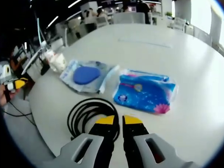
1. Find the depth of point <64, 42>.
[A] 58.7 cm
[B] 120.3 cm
B
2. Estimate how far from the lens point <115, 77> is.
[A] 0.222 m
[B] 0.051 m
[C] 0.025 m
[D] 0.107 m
A
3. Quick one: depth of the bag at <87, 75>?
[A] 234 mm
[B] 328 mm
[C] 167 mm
A
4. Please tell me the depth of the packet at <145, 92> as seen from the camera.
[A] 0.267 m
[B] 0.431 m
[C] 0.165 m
C
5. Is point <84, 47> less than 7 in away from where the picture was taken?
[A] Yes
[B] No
B
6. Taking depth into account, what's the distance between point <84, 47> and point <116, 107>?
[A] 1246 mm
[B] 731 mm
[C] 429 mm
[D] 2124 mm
C
